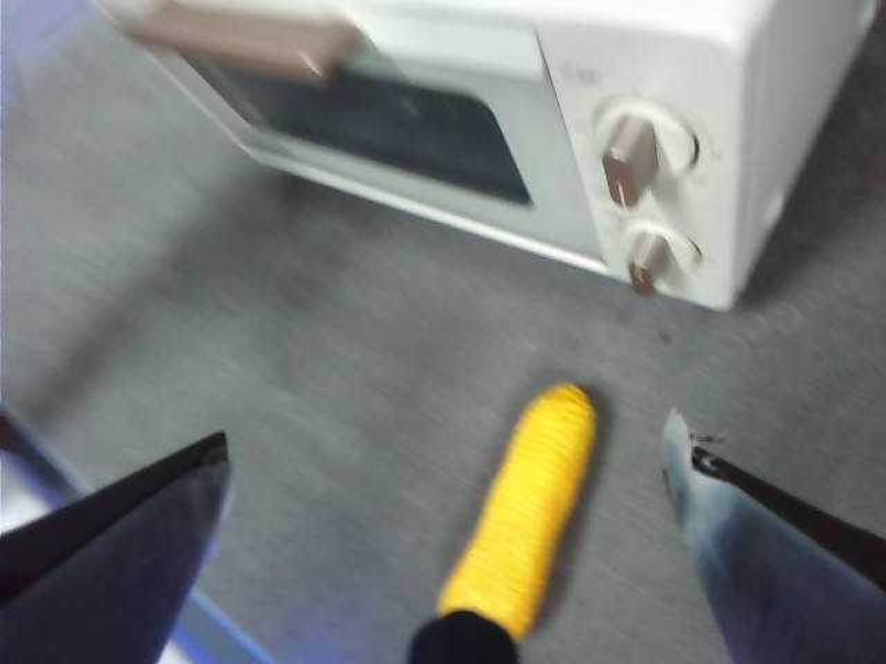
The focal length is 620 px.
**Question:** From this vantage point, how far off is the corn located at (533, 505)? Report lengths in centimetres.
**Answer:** Somewhere near 30.4 centimetres.

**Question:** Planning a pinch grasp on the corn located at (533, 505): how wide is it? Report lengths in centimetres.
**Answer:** I'd say 4.1 centimetres.

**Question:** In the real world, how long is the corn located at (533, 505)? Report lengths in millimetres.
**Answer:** I'd say 122 millimetres.

